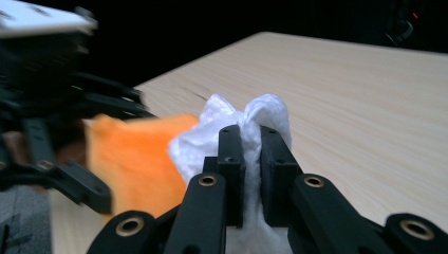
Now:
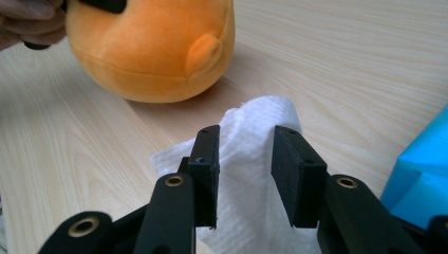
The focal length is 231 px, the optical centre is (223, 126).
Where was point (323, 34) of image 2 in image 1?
[405, 139]
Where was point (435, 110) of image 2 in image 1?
out of view
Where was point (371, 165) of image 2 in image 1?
out of view
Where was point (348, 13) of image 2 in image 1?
[424, 114]
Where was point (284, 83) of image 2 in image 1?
[379, 201]
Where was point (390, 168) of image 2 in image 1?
out of view
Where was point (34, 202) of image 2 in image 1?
out of view
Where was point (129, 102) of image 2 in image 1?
hidden
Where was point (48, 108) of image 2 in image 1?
hidden
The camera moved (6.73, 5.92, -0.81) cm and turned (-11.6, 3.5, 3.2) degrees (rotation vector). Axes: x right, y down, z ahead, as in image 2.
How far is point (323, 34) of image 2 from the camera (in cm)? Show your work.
Same point in image 1: (405, 139)
Lens distortion: small
With the camera's turn undone = (405, 139) rotated by (11.6, -3.5, -3.2) degrees = (384, 83)
Disparity in x = 384 - 323 = 61 px
Pixels from centre = 384 - 223 = 161 px
Depth = (focal length * move right - pixels from centre * move ahead) / disparity = (231 * 6.73 - 161 * (-0.81)) / 61 = (1554.63 - (-130.41)) / 61 = 1685.04 / 61 = 27.6 cm
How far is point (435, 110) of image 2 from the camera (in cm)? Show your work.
Same point in image 1: out of view, so can't triangulate
Estimated depth: about 17.4 cm
